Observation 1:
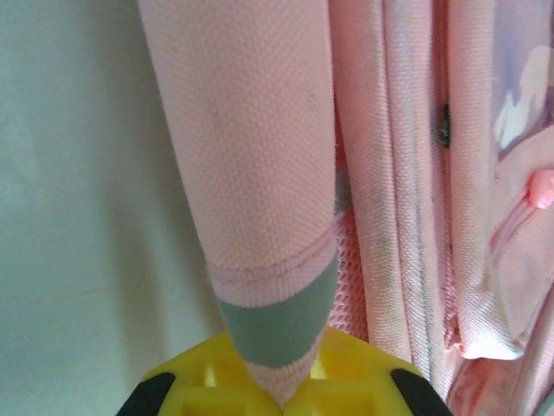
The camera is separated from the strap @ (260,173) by 2.1 in.
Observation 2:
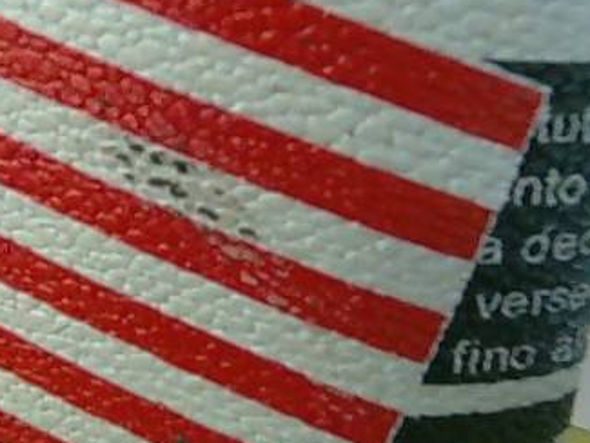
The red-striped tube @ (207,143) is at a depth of 2.0 in.
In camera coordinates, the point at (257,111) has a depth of 2.0 in.
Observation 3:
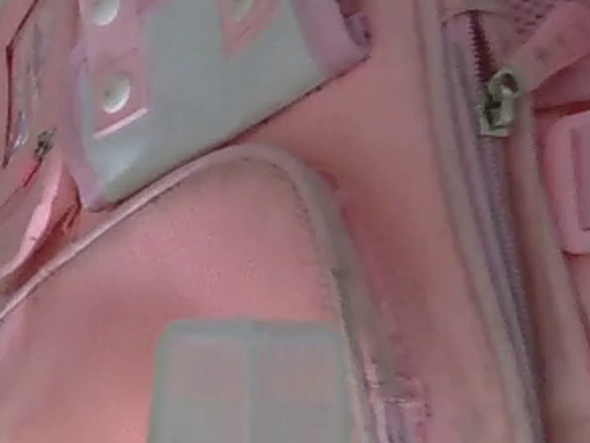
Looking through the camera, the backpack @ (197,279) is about 8.6 in away.
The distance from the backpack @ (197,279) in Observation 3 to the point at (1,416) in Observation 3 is 5.9 in.
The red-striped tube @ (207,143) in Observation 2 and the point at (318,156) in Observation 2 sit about 0.3 in from each other.
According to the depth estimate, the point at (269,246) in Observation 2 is 2.1 in from the camera.
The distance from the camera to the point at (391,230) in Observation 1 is 3.7 in.
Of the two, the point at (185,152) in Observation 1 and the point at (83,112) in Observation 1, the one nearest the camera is the point at (185,152) in Observation 1.
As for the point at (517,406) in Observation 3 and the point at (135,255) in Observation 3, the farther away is the point at (135,255) in Observation 3.
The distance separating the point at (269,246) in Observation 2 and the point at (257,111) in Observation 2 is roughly 0.4 in.
